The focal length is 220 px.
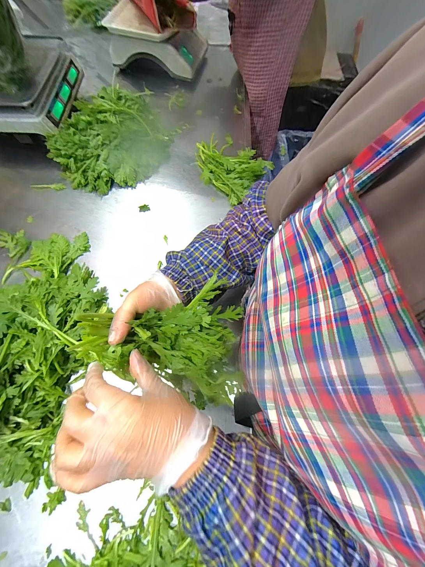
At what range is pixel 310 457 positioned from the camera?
0.574ft

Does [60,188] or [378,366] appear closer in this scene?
[378,366]

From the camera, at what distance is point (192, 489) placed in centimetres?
18.4

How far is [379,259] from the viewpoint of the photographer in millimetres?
134

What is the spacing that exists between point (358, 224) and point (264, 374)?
176mm

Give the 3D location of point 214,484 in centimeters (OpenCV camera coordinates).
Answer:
(0.1, 17.0, 18.5)

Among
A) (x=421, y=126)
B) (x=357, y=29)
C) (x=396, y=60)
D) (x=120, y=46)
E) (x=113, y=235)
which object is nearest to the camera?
(x=421, y=126)

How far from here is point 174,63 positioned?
701 mm

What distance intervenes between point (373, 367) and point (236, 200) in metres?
0.51

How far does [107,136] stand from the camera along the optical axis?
0.56 meters

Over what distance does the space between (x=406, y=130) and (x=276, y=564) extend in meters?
0.33

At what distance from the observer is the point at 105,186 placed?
56.6cm

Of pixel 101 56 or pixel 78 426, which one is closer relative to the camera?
pixel 78 426

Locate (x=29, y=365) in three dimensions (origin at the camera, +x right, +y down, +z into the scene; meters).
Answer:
(-0.300, 0.135, 0.359)

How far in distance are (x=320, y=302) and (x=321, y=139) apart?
0.453ft

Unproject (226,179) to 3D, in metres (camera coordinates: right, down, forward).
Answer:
(0.036, -0.266, 0.560)

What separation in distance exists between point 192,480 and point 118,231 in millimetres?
513

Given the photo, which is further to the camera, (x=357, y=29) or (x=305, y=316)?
(x=357, y=29)

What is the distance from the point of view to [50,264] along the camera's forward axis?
0.47 m

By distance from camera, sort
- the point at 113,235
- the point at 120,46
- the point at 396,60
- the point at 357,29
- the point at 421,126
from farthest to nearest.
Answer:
the point at 357,29 > the point at 120,46 > the point at 113,235 > the point at 396,60 > the point at 421,126

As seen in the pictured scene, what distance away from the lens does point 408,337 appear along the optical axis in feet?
0.39

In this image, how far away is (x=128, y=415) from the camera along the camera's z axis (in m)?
0.18

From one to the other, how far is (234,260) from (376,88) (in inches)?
9.06
